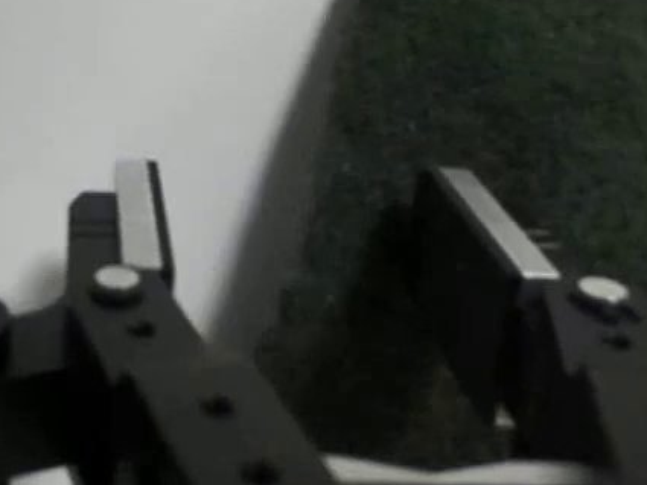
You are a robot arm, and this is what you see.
distance camera the black cloth @ (644, 93)
Give it in cm. No need to be exact.
=> 20
Does the spot at (536, 386) lie farther from the camera than the spot at (201, 2)? Answer yes or no.
=> No.
the spot at (116, 272) or the spot at (367, 414) nearer to camera
=> spot at (116, 272)
Could you estimate how far the spot at (44, 260) is from the camera? Give it in cm. No need to be exact.
=> 17
Depth check: is the spot at (145, 189) in front of the spot at (258, 405) from the camera's point of view? Answer yes or no.
=> No.
